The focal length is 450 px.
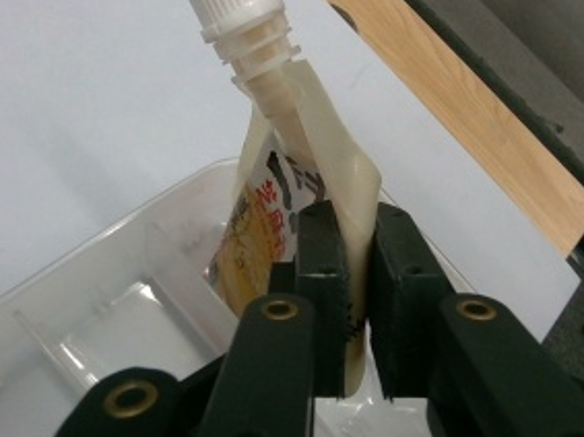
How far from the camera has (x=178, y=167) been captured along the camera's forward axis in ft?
0.795

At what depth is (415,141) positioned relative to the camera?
0.294m

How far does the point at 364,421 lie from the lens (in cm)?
22.2

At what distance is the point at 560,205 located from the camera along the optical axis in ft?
1.098

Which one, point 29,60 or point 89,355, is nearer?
point 89,355

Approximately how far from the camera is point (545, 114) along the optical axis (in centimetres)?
125.3

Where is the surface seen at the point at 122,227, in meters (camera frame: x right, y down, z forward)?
(-0.064, 0.003, 0.173)

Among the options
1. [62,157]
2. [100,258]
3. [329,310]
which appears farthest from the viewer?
[62,157]

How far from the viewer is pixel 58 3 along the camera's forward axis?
260 mm

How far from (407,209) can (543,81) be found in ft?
4.277

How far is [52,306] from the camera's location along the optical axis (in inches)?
7.15

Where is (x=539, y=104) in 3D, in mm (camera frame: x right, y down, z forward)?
(720, -333, 1260)

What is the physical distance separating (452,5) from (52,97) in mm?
1374

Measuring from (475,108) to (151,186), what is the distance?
0.840ft

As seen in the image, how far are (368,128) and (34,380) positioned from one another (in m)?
0.223

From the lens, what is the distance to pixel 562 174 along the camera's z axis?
34.8cm
